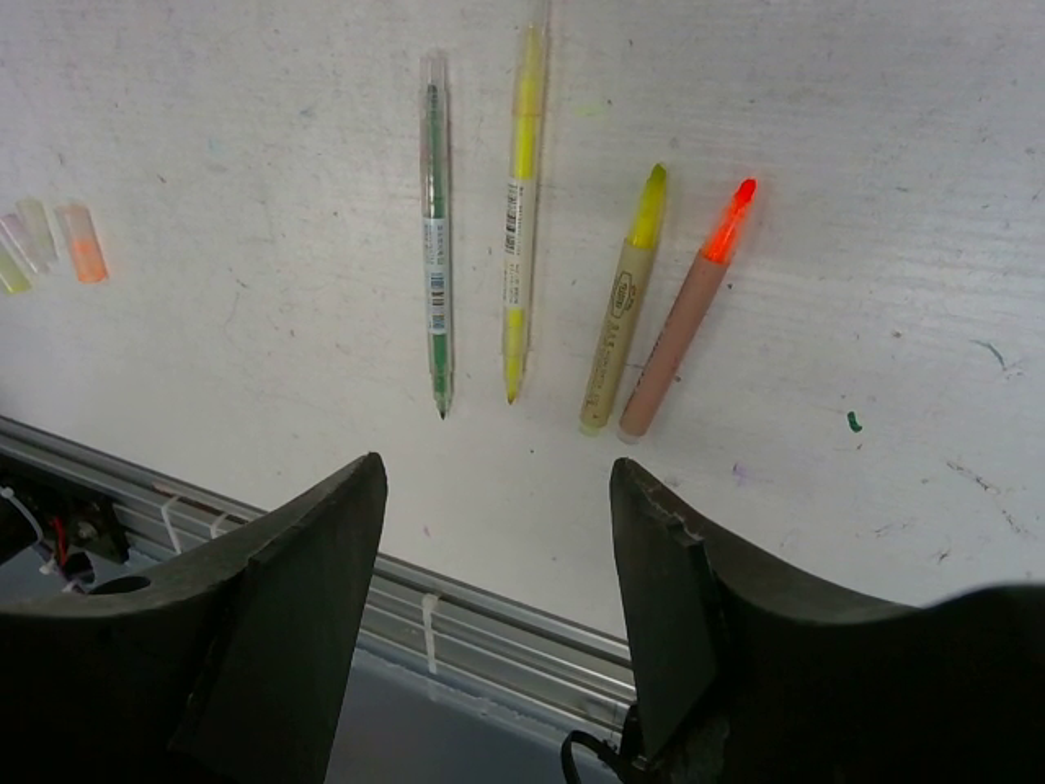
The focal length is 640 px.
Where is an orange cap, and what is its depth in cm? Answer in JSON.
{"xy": [715, 249], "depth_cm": 20.2}
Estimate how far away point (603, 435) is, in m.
0.265
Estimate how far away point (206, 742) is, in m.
0.070
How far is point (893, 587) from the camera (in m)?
0.246
